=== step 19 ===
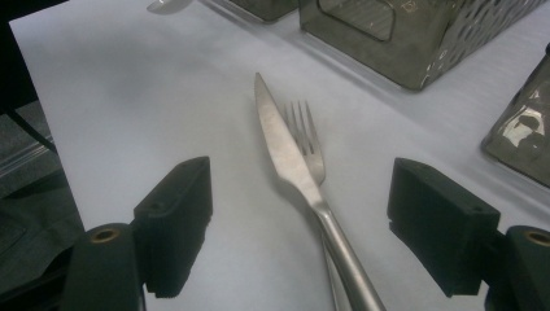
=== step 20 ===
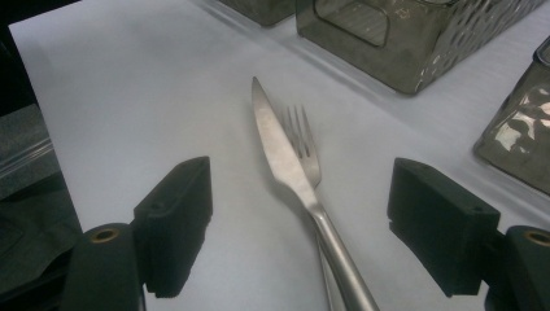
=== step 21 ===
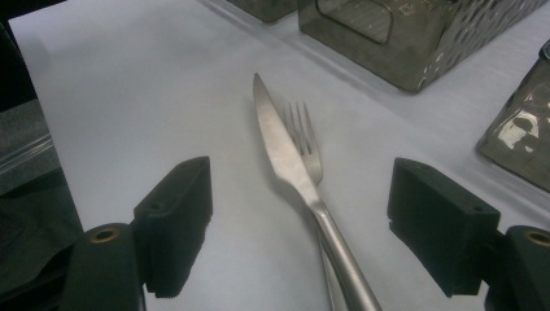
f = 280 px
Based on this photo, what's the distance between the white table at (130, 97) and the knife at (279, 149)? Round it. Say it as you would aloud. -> seventeen centimetres
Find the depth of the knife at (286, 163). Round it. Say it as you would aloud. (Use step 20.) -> nineteen centimetres
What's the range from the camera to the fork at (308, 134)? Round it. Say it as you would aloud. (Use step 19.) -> twenty-two centimetres
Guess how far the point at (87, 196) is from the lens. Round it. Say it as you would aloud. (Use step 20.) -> twenty-one centimetres
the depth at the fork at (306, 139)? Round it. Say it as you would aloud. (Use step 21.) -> twenty-two centimetres
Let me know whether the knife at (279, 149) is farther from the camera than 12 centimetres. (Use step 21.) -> yes
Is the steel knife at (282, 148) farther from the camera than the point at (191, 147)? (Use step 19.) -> no
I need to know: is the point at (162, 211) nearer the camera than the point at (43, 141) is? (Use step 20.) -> yes
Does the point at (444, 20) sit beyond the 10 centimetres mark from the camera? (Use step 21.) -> yes
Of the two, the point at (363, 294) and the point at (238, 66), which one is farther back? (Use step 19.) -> the point at (238, 66)
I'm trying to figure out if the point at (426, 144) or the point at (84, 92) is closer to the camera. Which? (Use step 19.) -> the point at (426, 144)
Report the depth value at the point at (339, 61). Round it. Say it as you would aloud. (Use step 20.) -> twenty-seven centimetres
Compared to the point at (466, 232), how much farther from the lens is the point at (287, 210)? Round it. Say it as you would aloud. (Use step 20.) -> twelve centimetres
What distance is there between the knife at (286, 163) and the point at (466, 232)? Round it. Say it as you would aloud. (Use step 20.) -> thirteen centimetres
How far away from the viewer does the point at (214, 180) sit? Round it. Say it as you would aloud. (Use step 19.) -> twenty centimetres
